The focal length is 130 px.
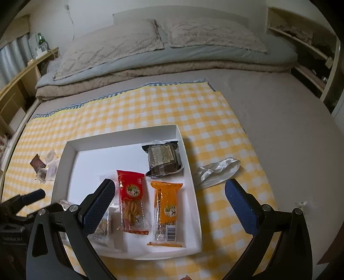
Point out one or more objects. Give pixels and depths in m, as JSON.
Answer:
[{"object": "tray", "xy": [187, 193], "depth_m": 0.250}, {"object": "red pack", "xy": [131, 194], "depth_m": 0.226}, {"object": "crumpled silver wrapper", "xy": [217, 170], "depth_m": 0.267}]

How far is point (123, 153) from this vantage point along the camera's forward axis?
320mm

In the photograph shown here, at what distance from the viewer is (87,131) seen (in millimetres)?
375

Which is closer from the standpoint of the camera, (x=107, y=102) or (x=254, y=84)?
(x=107, y=102)

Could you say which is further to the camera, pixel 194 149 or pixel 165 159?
pixel 194 149

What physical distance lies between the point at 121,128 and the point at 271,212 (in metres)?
0.388

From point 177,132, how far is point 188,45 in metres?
0.557

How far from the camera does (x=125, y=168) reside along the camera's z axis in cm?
29.4

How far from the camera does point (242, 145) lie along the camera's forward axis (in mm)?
310

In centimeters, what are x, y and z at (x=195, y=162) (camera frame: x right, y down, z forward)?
(5.6, 4.4, 29.6)

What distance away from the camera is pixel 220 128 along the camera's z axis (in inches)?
13.80

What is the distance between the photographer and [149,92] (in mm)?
454

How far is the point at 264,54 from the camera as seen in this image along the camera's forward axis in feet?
1.856

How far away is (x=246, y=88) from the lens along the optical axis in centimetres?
49.8

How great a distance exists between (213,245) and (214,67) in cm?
76.4

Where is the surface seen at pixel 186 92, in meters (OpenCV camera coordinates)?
(0.059, -0.178, 0.452)

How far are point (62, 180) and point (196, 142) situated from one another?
36.5 cm

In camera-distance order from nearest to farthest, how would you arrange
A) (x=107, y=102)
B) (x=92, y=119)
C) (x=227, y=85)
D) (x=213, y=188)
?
1. (x=213, y=188)
2. (x=92, y=119)
3. (x=107, y=102)
4. (x=227, y=85)
